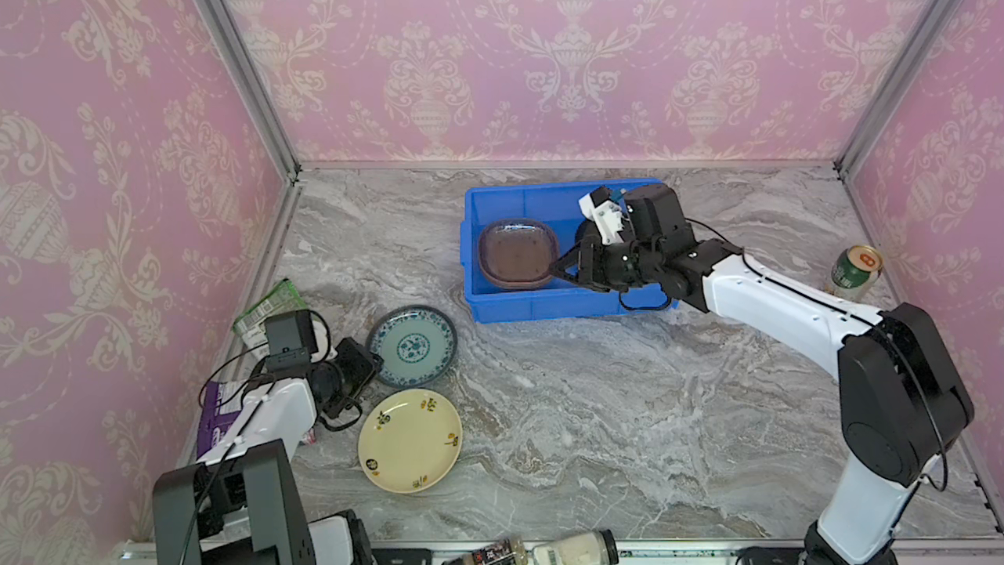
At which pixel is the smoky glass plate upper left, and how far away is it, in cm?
(514, 254), 105.9 cm
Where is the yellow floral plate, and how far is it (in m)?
(409, 440), 0.868 m
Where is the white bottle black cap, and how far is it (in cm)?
(576, 556), 74.6 cm
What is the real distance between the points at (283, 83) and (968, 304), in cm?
126.2
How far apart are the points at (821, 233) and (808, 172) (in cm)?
16.7
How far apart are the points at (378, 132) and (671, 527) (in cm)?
89.6
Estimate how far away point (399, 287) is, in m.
1.05
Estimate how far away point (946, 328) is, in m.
0.98
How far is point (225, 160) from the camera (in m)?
1.04
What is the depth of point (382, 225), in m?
1.14
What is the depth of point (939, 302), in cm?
99.9
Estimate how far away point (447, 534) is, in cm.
79.5
